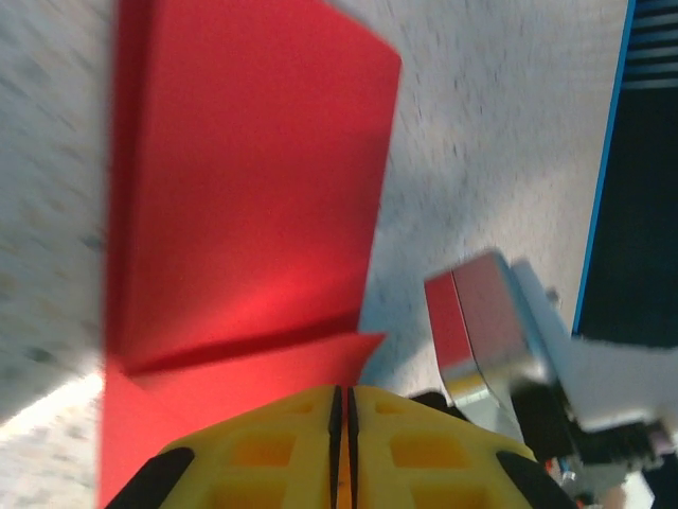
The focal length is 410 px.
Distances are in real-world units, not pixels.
The vector from point 144,156 to point 263,15 has a length of 5.2 cm.
From the lens, the red paper at 244,169 is about 11.7 cm away.
Along the camera's viewing axis, point 212,443 is 6.4 cm out.
